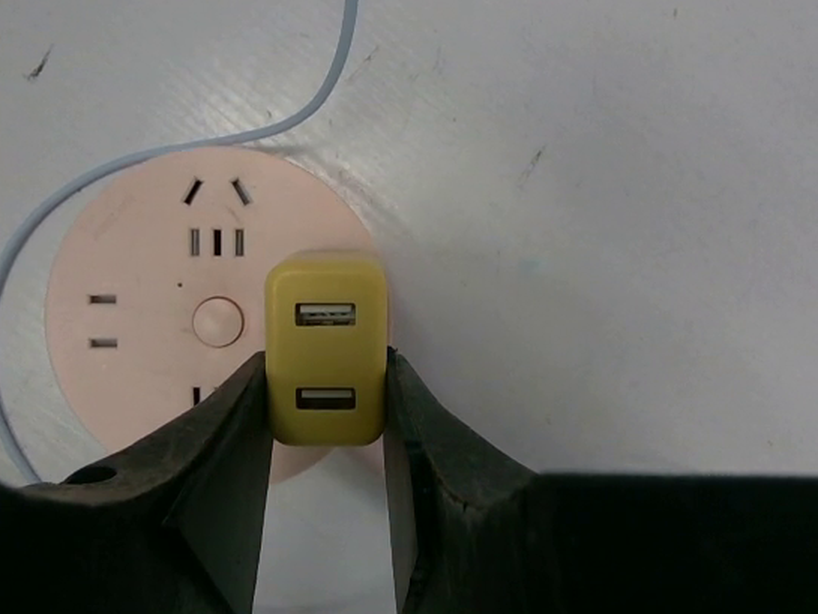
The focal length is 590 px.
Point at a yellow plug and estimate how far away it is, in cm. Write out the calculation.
Position in the image: (326, 296)
Opposite edges: (266, 349), (386, 349)
Span in the image = 386 - 266 = 120 px
True span ≈ 2.6 cm
Depth = focal length * true span / span in the image = 590 * 2.6 / 120 = 12.8 cm
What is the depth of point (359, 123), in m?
0.174
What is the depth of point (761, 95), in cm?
17.5
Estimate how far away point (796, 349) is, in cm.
18.2
